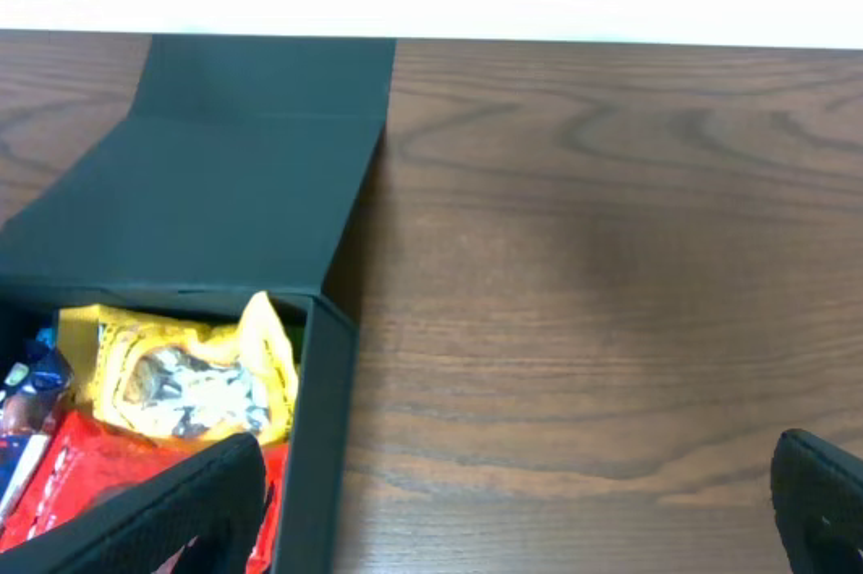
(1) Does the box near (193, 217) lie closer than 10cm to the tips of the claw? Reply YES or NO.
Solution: NO
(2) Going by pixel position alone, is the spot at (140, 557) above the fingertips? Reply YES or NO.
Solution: NO.
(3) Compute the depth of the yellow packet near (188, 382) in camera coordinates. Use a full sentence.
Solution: The yellow packet near (188, 382) appears at a camera distance of 29cm.
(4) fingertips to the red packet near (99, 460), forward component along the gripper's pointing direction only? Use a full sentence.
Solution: For the fingertips to be even with the red packet near (99, 460), the arm must advance 13cm.
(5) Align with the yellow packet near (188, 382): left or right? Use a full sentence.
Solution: To center on the yellow packet near (188, 382), the arm must translate left.
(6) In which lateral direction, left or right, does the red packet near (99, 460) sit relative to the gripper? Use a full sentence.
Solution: To grasp the red packet near (99, 460), the jaws have to slide left.
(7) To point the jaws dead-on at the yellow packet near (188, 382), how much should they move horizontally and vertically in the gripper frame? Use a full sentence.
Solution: To line the gripper up with the yellow packet near (188, 382) in its own frame, it should move 18cm left and 10cm down.
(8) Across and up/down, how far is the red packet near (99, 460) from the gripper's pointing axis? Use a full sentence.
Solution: The sideways and vertical offset from the gripper's axis to the red packet near (99, 460) is 21cm left and 12cm down.
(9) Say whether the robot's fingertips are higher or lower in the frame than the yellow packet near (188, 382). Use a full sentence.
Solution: In the frame, the robot's fingertips appear lower than the yellow packet near (188, 382).
